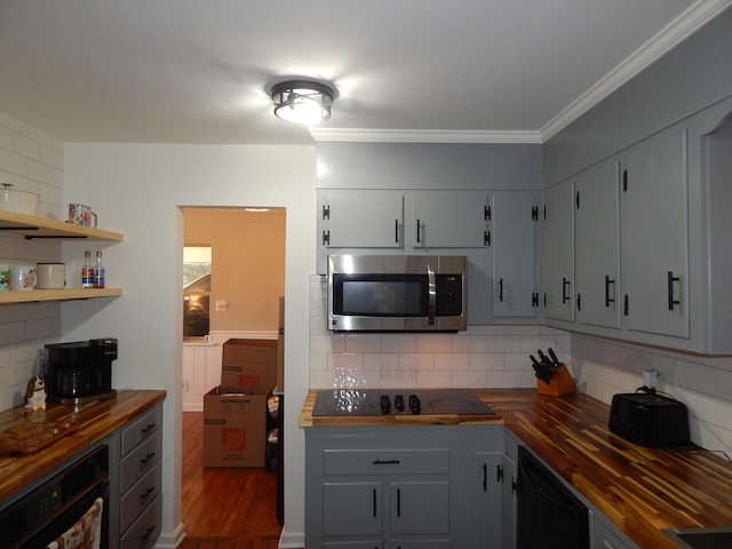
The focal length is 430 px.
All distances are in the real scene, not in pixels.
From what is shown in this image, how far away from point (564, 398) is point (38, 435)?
2.65 m

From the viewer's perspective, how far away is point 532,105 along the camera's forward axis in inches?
84.1

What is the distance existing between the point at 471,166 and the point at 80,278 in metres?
2.47

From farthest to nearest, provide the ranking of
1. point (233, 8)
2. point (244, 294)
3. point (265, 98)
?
point (244, 294) → point (265, 98) → point (233, 8)

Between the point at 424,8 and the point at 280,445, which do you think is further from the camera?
the point at 280,445

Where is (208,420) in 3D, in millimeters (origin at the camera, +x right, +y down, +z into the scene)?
(-1332, 1235, 3672)

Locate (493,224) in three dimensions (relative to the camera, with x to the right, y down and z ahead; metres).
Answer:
(0.75, -0.29, 2.54)

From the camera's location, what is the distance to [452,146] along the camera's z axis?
2535mm

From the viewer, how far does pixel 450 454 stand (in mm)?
2205

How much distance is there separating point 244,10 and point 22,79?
46.2 inches

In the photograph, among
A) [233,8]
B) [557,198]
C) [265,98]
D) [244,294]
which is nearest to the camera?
[233,8]

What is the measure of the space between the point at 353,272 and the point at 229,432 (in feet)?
7.15

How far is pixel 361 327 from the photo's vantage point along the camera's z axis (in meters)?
2.39

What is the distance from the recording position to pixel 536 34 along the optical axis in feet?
4.94

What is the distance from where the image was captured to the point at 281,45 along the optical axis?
1555 mm

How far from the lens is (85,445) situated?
6.08 ft

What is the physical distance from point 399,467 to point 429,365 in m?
0.73

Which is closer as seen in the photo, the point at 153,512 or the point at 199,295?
the point at 153,512

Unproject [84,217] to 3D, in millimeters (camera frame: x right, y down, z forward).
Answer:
(-1566, -314, 2408)

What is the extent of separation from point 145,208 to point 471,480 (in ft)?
8.01

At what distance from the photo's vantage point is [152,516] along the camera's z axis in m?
2.50

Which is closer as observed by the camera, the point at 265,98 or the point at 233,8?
the point at 233,8

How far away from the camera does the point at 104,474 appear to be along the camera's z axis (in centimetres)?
202
